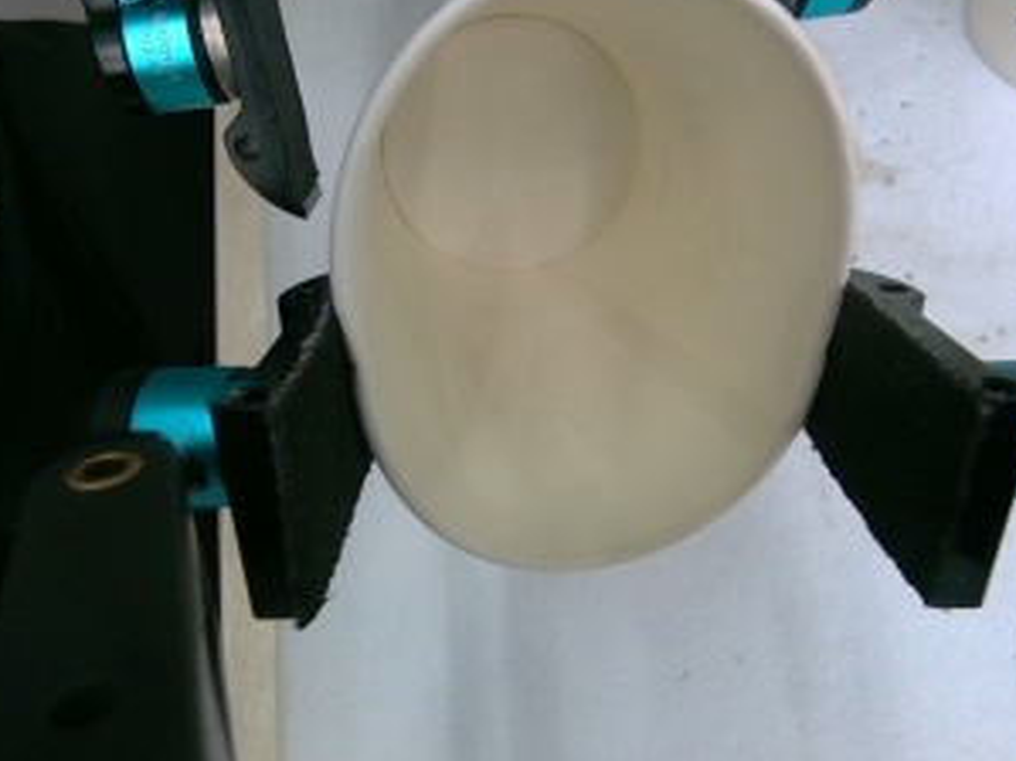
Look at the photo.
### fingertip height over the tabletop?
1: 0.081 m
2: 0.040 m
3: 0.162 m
1

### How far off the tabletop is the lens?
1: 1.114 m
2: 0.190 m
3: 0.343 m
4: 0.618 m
2

